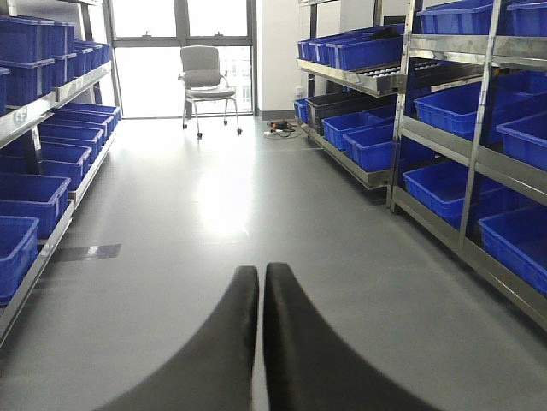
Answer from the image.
1. In this picture, how far from the camera is pixel (475, 264)? [metres]
1.74
2. Quick check: how far is pixel (475, 264) from pixel (372, 225)? [metres]
0.64
3. Depth to pixel (381, 203), please. [metres]
2.58
4. Give the depth of pixel (497, 44) relative to the camera. [metres]
1.51
5. What depth does the camera see pixel (26, 325) at? [metres]
1.58
6. Now find how far pixel (381, 203) is from pixel (399, 193). [metres]
0.22
7. How far is pixel (22, 385) from where the picture was taken? [metres]
1.30
